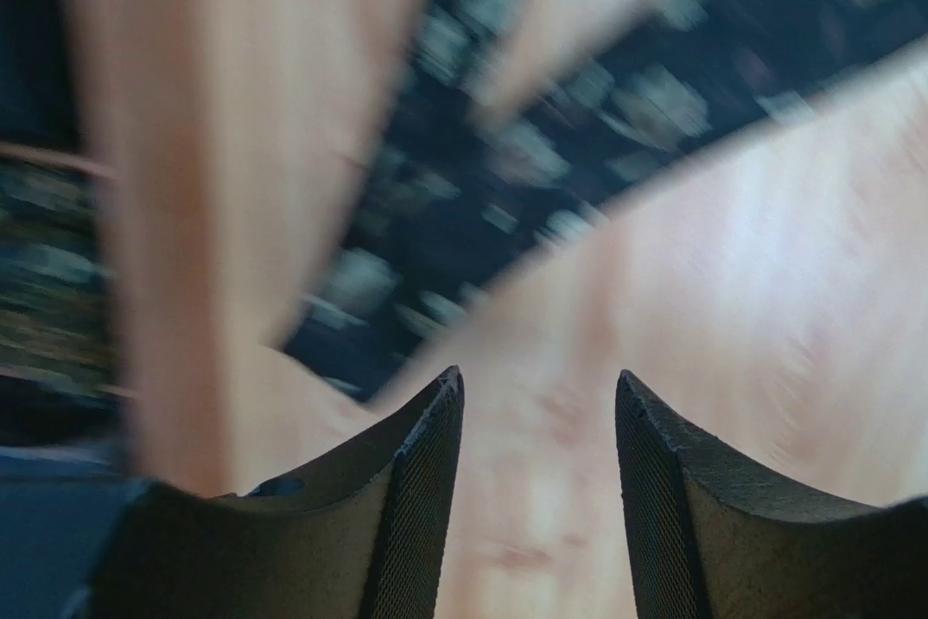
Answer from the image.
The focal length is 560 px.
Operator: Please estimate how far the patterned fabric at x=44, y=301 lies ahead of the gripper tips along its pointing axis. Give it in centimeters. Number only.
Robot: 3.5
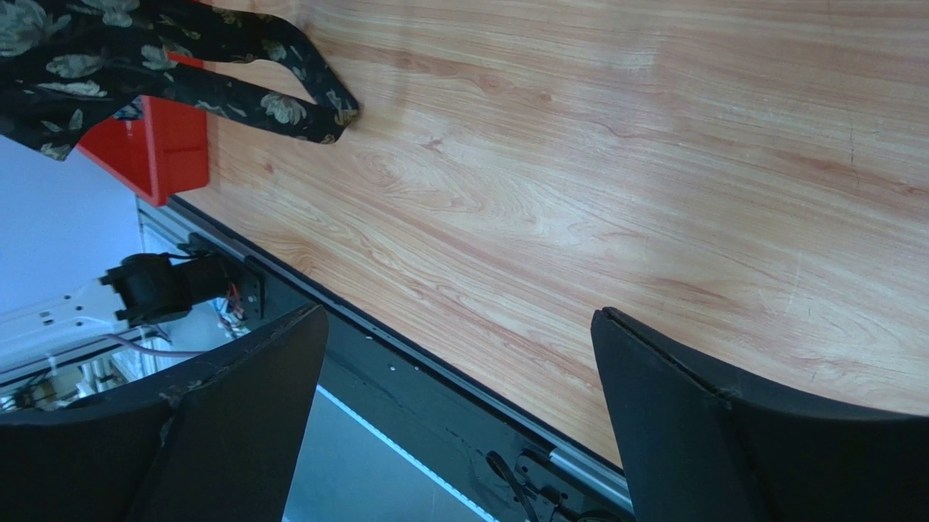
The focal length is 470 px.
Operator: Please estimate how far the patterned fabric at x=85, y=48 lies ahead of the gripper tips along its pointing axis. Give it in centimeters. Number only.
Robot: 18.1
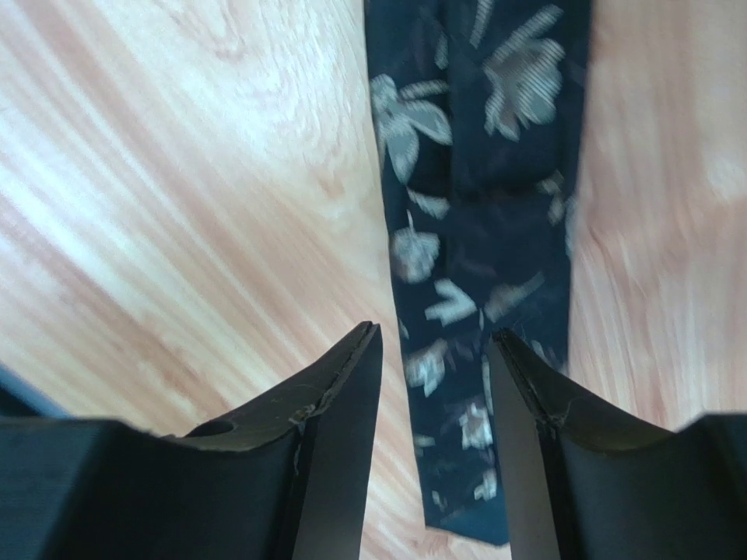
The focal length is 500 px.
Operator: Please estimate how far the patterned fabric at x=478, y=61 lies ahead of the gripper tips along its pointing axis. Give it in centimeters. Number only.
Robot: 5.2
